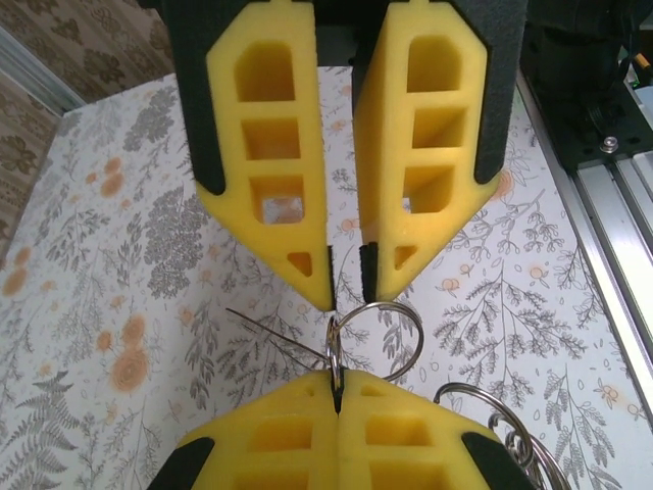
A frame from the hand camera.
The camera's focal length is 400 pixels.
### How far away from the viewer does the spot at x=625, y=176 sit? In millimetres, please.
Somewhere near 330 millimetres.

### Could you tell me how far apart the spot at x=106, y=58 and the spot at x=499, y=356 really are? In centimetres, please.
76.7 centimetres or so.

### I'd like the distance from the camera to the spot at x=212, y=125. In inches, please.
Somewhere near 2.9 inches.

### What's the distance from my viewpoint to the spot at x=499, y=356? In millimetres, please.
298 millimetres.

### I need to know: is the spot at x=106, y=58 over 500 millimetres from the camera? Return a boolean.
true

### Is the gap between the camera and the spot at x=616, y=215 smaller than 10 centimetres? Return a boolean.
false

